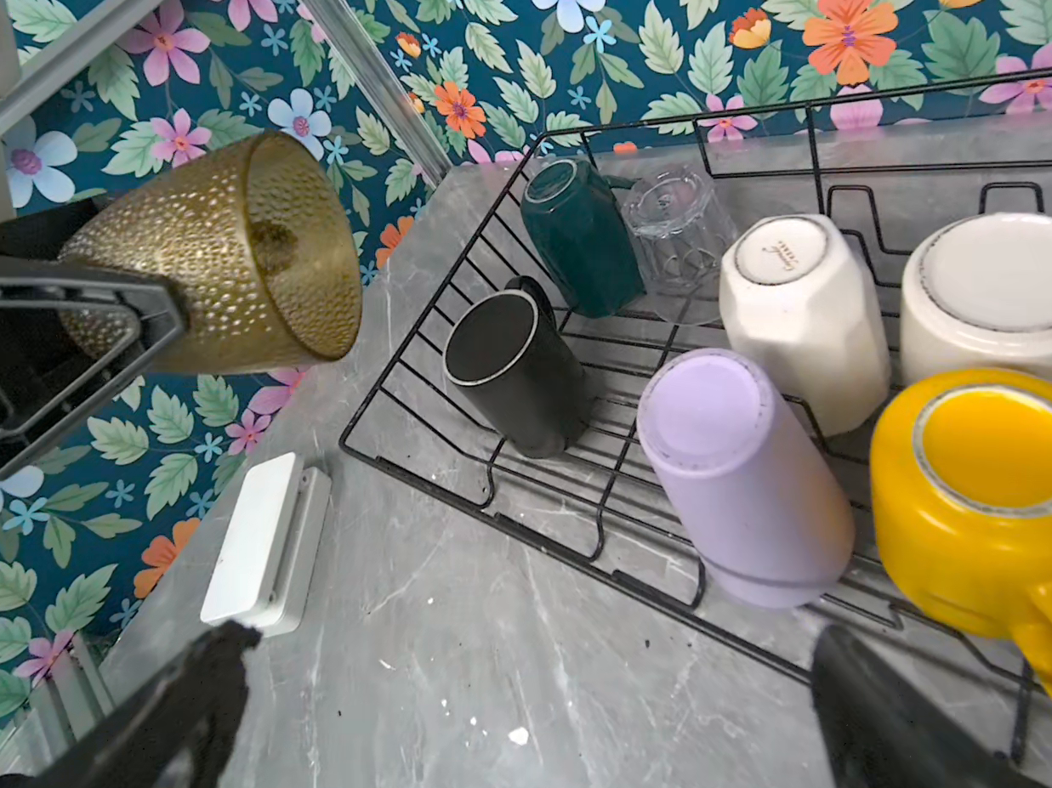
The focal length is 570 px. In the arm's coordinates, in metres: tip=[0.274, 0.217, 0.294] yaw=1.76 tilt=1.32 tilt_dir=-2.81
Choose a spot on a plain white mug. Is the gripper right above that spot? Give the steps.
Plain white mug: at (1018, 286)
Spot straight below the gripper: below the image
Gap right in the image ≈ 0.169 m
Gap up in the image ≈ 0.165 m
Image right, in the arm's axes = (cos(yaw), sin(yaw)) = (cos(1.76), sin(1.76)) = (-0.188, 0.982)
Image up, in the arm's axes = (-sin(yaw), cos(yaw)) = (-0.982, -0.188)
Move = gap right × image right + gap up × image up = 0.169 × (-0.188, 0.982) + 0.165 × (-0.982, -0.188) = (-0.194, 0.135) m
Target = tip + move = (0.274, 0.217) + (-0.194, 0.135) = (0.080, 0.352) m
Length of the move = √((-0.194)² + 0.135²) = 0.236 m
Lined up (within 0.02 m)? 0.236 ≥ 0.02, so no
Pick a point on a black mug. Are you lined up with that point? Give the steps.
Black mug: at (513, 368)
Spot straight below the gripper: below the image
Gap right in the image ≈ -0.085 m
Gap up in the image ≈ 0.224 m
Image right, in the arm's axes = (cos(yaw), sin(yaw)) = (cos(1.76), sin(1.76)) = (-0.188, 0.982)
Image up, in the arm's axes = (-sin(yaw), cos(yaw)) = (-0.982, -0.188)
Move = gap right × image right + gap up × image up = -0.085 × (-0.188, 0.982) + 0.224 × (-0.982, -0.188) = (-0.204, -0.126) m
Target = tip + move = (0.274, 0.217) + (-0.204, -0.126) = (0.070, 0.091) m
Length of the move = √((-0.204)² + (-0.126)²) = 0.240 m
Lined up (within 0.02 m)? 0.240 ≥ 0.02, so no
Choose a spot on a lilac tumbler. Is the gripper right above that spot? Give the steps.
Lilac tumbler: at (746, 478)
Spot straight below the gripper: below the image
Gap right in the image ≈ 0.034 m
Gap up in the image ≈ 0.095 m
Image right, in the arm's axes = (cos(yaw), sin(yaw)) = (cos(1.76), sin(1.76)) = (-0.188, 0.982)
Image up, in the arm's axes = (-sin(yaw), cos(yaw)) = (-0.982, -0.188)
Move = gap right × image right + gap up × image up = 0.034 × (-0.188, 0.982) + 0.095 × (-0.982, -0.188) = (-0.100, 0.016) m
Target = tip + move = (0.274, 0.217) + (-0.100, 0.016) = (0.174, 0.233) m
Length of the move = √((-0.100)² + 0.016²) = 0.101 m
Lined up (within 0.02 m)? 0.101 ≥ 0.02, so no
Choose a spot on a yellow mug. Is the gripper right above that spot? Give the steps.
Yellow mug: at (1001, 467)
Spot straight below the gripper: below the image
Gap right in the image ≈ 0.118 m
Gap up in the image ≈ 0.084 m
Image right, in the arm's axes = (cos(yaw), sin(yaw)) = (cos(1.76), sin(1.76)) = (-0.188, 0.982)
Image up, in the arm's axes = (-sin(yaw), cos(yaw)) = (-0.982, -0.188)
Move = gap right × image right + gap up × image up = 0.118 × (-0.188, 0.982) + 0.084 × (-0.982, -0.188) = (-0.105, 0.100) m
Target = tip + move = (0.274, 0.217) + (-0.105, 0.100) = (0.169, 0.317) m
Length of the move = √((-0.105)² + 0.100²) = 0.145 m
Lined up (within 0.02 m)? 0.145 ≥ 0.02, so no
